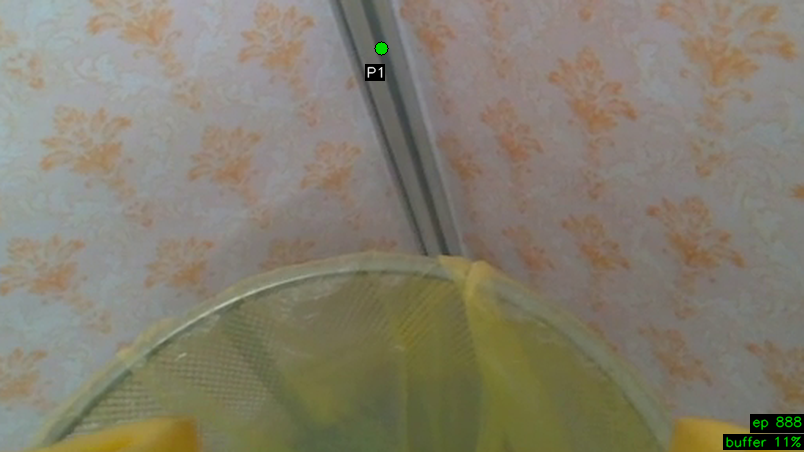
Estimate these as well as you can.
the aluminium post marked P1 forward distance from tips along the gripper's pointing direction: 39.5 cm.
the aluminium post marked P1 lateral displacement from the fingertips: 3.8 cm to the left.
